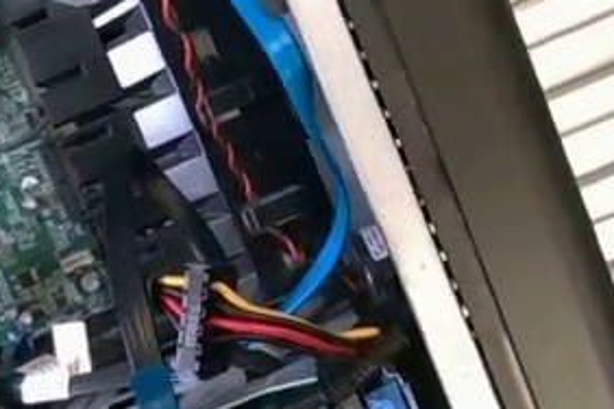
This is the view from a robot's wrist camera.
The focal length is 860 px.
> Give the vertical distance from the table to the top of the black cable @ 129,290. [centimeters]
20.2
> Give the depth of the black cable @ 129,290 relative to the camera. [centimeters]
18.8
